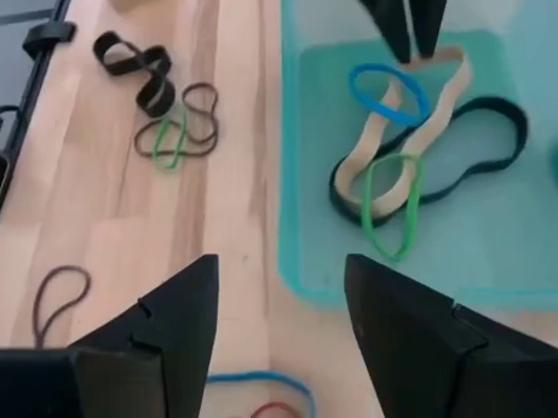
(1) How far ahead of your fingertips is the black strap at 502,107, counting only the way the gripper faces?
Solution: 19.5 cm
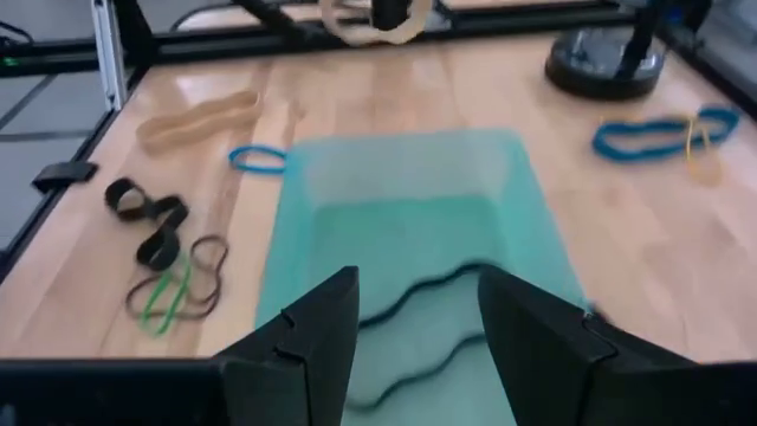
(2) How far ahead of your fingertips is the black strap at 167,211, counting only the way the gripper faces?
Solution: 23.3 cm
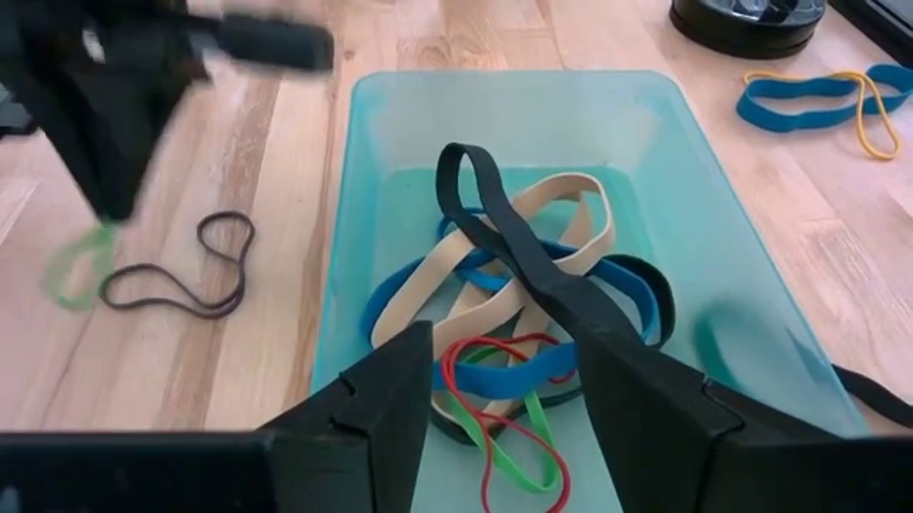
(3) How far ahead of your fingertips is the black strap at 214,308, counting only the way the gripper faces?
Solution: 12.5 cm
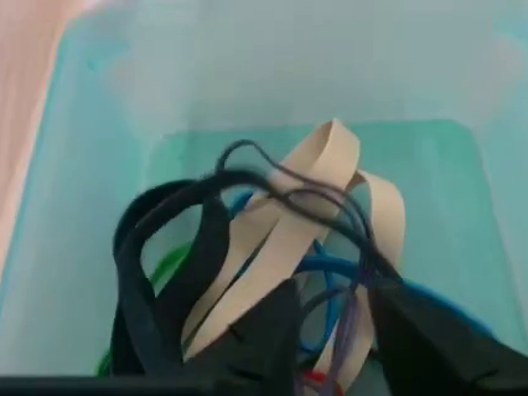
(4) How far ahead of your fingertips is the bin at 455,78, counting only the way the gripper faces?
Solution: 12.3 cm
